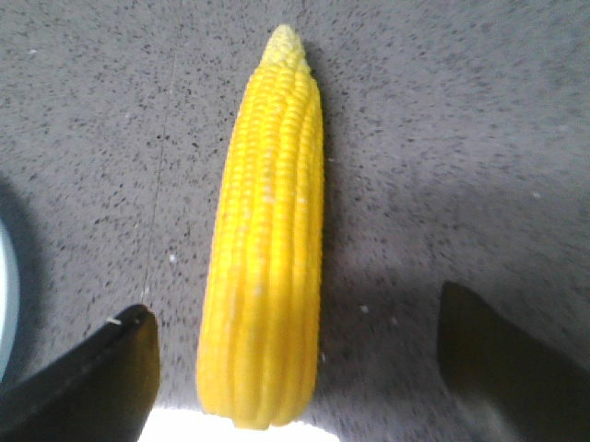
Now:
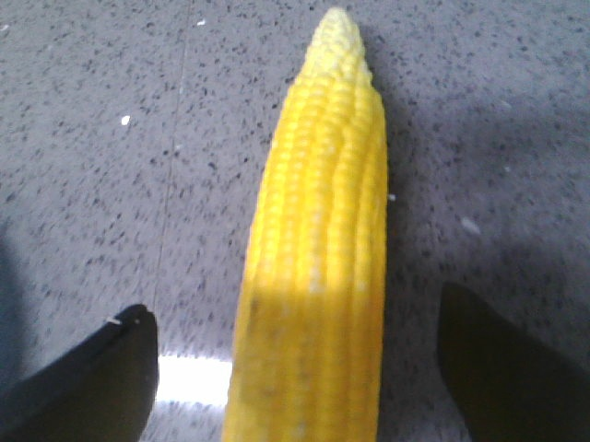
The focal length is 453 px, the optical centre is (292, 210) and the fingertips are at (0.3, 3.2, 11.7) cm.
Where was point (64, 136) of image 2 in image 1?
[78, 129]
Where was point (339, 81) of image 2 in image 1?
[284, 68]
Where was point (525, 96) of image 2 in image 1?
[424, 85]
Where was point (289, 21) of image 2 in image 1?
[252, 40]
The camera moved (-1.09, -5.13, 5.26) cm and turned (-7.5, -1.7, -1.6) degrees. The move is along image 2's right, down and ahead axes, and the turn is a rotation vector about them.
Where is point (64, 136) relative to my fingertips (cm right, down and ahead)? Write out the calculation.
Match in image 1: (78, 129)
Lens distortion: small
Without the rotation = (78, 129) rotated by (7.5, 1.7, 1.6) degrees = (91, 62)
Disparity in y = 62 - 136 = -74 px
Pixels from centre = 62 - 210 = -148 px
Depth = (focal length · move down - pixels from centre · move ahead) / disparity = (453 · (-5.13) - (-148) · 5.26) / (-74) = (-2323.89 - (-778.48)) / (-74) = -1545.41 / (-74) = 20.9 cm
Right of the camera ≈ -10.3 cm
Down from the camera ≈ -3.3 cm
From the fingertips = (right, down, depth) - fingertips = (-10.3, -3.3, 20.9) - (0.3, 3.2, 11.7) = (-10.6, -6.5, 9.2) cm
Between the fingers? no
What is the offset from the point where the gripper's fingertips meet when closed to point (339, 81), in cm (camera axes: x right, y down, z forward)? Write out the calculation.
Match in image 1: (284, 68)
Lens distortion: small
Without the rotation = (284, 68) rotated by (7.5, 1.7, 1.6) degrees = (302, 0)
Disparity in y = 0 - 81 = -81 px
Pixels from centre = 0 - 210 = -210 px
Depth = (focal length · move down - pixels from centre · move ahead) / disparity = (453 · (-5.13) - (-210) · 5.26) / (-81) = (-2323.89 - (-1104.6)) / (-81) = -1219.29 / (-81) = 15.1 cm
Right of the camera = (x - centre x) · depth / focal length = (339 - 292) · 15.1 / 453 = 1.6 cm
Down from the camera = (y - centre y) · depth / focal length = (81 - 210) · 15.1 / 453 = -4.3 cm
From the fingertips = (right, down, depth) - fingertips = (1.6, -4.3, 15.1) - (0.3, 3.2, 11.7) = (1.3, -7.5, 3.4) cm
Between the fingers? no
